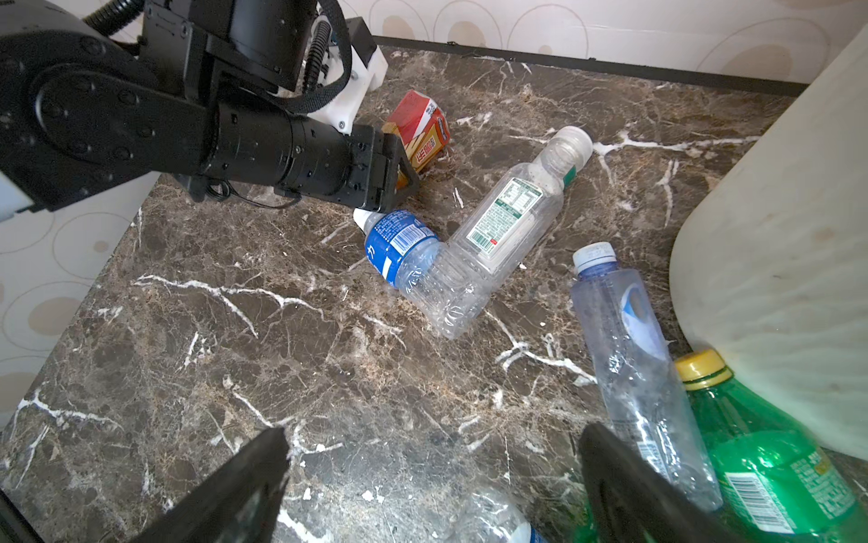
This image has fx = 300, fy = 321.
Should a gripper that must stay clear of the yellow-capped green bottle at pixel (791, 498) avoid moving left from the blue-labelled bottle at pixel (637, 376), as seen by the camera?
no

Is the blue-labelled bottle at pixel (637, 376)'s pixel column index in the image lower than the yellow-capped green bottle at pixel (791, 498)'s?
yes

